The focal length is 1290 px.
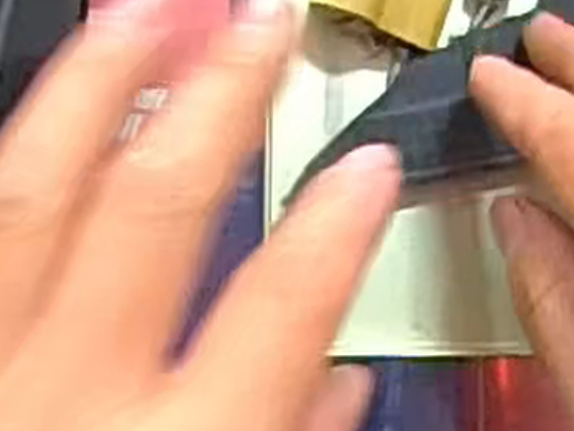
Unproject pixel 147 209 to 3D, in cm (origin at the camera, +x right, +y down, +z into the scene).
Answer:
(-2.1, -0.1, 19.7)

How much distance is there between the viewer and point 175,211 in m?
0.198

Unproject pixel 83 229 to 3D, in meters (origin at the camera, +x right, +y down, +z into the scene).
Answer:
(-0.030, 0.002, 0.193)

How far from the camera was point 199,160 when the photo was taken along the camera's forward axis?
20.2 centimetres

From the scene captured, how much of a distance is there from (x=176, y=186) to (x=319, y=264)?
25 mm

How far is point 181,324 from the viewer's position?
194 mm

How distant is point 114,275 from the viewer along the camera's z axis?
0.630 ft

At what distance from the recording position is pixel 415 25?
28.7cm

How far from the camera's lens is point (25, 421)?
18.0 centimetres

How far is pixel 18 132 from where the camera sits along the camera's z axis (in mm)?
199

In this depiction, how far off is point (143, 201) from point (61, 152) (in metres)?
0.015

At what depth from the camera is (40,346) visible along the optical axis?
186 mm

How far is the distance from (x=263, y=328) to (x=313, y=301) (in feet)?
0.034

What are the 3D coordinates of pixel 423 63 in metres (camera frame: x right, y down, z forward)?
(0.031, -0.035, 0.294)

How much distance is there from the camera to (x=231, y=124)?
20.6cm
